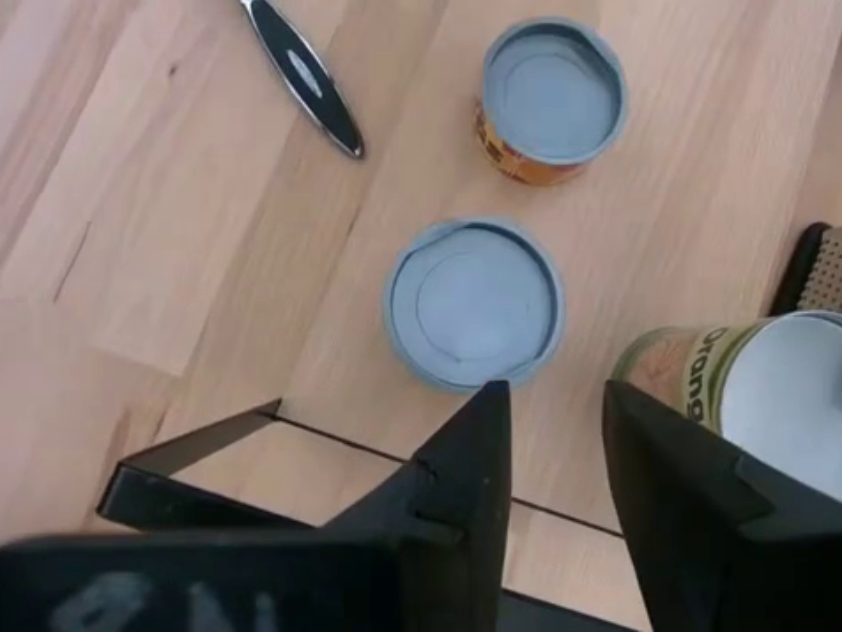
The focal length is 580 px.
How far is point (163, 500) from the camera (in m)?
0.118
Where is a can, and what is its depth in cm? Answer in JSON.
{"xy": [552, 107], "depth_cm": 24.8}
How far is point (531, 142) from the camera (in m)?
0.245
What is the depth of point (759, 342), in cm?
17.7
